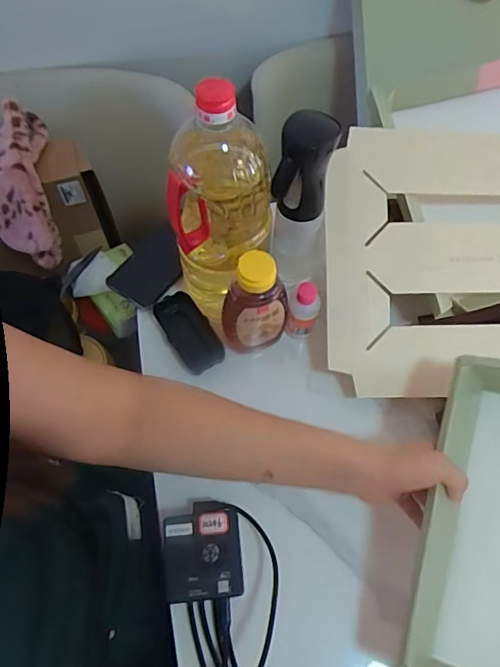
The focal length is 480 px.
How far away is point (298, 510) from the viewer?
1.716 feet

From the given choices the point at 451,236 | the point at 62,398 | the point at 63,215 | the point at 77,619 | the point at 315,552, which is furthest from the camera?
the point at 63,215

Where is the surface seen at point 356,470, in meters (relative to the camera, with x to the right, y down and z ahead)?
(0.096, 0.123, 0.431)

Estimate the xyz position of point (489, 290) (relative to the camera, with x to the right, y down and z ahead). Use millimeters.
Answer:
(276, -50, 555)

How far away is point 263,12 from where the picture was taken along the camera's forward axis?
0.711 m

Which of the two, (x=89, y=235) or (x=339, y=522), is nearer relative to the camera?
(x=339, y=522)

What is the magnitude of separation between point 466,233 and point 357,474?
0.315m

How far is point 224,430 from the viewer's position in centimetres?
43.4

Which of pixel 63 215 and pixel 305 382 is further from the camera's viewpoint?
pixel 63 215

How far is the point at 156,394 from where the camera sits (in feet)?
1.421

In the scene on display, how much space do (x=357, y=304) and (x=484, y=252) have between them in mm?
155

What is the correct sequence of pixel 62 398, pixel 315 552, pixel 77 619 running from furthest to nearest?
pixel 315 552 > pixel 77 619 > pixel 62 398

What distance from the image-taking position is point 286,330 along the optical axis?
0.615 metres

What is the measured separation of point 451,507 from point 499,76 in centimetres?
54.9

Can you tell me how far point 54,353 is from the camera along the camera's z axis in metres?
0.390

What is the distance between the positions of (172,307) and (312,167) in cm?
26.8

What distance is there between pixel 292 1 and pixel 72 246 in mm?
499

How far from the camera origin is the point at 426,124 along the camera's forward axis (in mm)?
651

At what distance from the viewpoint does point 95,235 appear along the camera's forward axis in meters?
0.796

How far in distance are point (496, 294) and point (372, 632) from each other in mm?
387

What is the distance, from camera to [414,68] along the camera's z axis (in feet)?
2.417

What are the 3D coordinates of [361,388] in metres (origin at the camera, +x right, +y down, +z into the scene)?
(0.128, 0.064, 0.550)

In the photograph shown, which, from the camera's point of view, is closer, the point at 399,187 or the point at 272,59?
the point at 399,187
